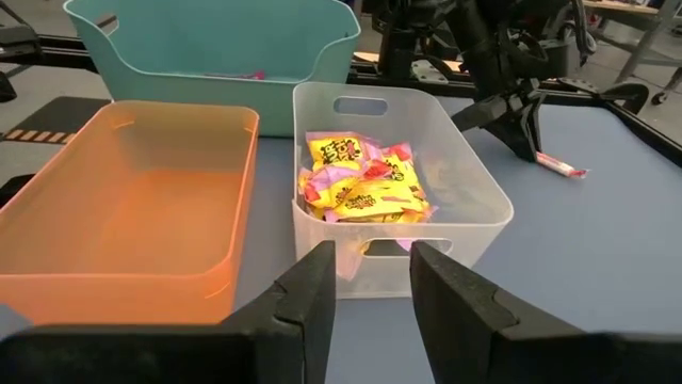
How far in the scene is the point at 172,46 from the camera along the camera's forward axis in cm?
45.6

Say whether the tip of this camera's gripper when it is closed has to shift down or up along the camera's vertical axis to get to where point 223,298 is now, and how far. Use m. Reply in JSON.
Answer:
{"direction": "down", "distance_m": 0.042}

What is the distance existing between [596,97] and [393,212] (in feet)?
1.826

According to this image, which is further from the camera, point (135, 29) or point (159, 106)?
point (135, 29)

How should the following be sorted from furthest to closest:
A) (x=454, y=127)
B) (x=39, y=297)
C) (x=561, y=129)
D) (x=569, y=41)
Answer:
(x=561, y=129) > (x=569, y=41) > (x=454, y=127) > (x=39, y=297)

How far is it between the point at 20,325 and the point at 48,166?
0.319ft

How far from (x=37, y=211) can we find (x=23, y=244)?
0.021m

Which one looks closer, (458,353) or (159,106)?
(458,353)

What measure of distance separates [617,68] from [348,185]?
14.322 feet

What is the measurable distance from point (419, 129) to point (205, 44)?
0.317m

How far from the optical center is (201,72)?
483 mm

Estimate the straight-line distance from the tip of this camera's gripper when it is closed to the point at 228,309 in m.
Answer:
0.148

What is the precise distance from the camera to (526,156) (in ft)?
1.390

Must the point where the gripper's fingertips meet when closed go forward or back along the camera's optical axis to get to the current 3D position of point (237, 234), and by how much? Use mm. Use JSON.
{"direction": "forward", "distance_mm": 96}

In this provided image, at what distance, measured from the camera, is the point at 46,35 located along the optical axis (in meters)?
0.509

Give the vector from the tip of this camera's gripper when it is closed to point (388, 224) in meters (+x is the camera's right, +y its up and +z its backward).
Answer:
(0.015, 0.001, -0.083)

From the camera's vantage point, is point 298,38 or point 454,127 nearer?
point 454,127

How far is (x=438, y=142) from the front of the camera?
325 mm

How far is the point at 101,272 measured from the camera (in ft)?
0.786

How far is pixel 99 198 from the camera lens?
0.273 meters

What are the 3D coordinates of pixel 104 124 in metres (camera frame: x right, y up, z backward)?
(-0.194, 0.056, -0.279)

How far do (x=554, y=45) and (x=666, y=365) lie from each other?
0.396m

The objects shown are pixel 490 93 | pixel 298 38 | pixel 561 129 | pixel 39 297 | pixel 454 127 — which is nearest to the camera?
pixel 39 297

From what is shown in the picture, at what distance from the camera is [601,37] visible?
343.0 centimetres

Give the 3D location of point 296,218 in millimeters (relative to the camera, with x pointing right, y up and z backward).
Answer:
(-27, -14, -202)

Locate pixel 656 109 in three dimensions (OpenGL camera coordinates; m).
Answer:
(2.847, 0.762, -3.103)

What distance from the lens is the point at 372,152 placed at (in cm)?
33.8
